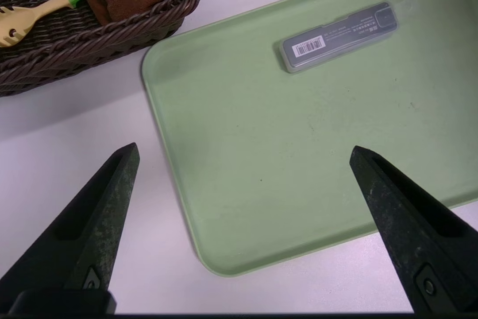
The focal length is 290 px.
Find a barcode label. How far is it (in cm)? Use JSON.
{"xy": [311, 44], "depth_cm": 30.4}
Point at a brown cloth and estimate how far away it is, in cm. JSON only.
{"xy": [117, 12], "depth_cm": 26.5}
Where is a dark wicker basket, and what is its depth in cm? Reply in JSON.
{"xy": [67, 44], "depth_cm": 23.4}
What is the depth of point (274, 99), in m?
0.318
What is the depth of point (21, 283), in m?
0.062
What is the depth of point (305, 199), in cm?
30.9
